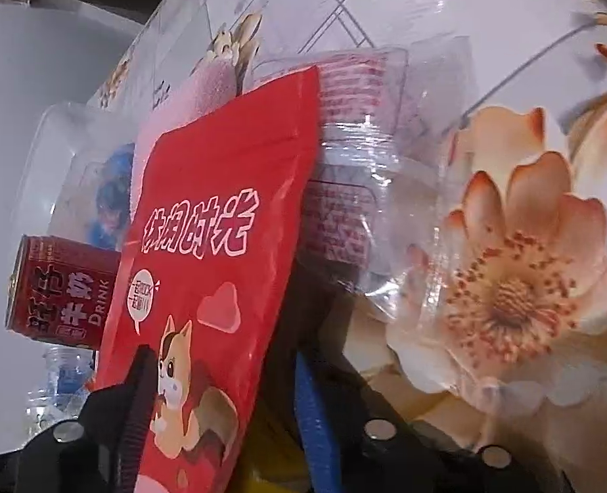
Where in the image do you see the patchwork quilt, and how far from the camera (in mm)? No patchwork quilt visible.
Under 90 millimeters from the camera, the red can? No.
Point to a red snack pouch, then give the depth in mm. (218, 243), 135 millimeters
